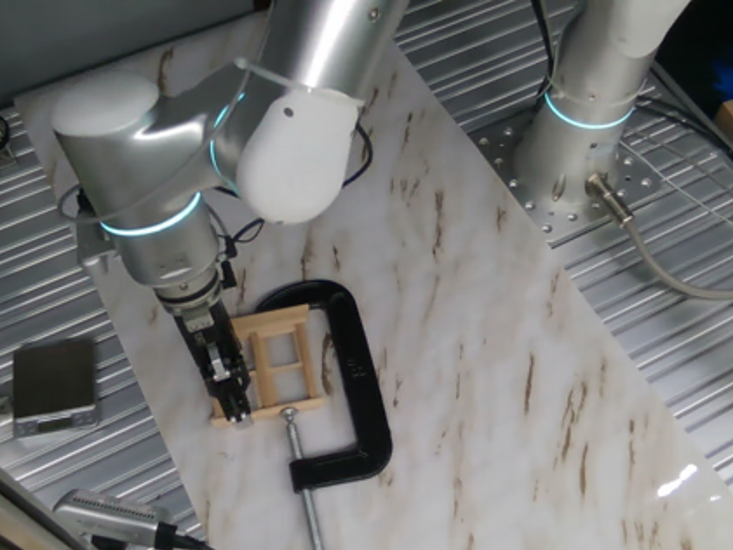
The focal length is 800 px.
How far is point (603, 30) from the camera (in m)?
0.94
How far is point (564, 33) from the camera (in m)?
1.01
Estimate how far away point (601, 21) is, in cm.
93.3
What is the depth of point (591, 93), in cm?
102.4
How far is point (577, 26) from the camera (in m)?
0.98
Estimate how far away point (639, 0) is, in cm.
87.4
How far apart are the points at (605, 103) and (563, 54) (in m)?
0.08
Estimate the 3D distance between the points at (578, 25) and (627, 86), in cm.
10.3
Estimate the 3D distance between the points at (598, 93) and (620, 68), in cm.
4.7
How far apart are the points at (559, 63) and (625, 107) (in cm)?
10.8
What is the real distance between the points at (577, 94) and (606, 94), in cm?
3.8
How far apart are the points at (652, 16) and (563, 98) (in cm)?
17.4
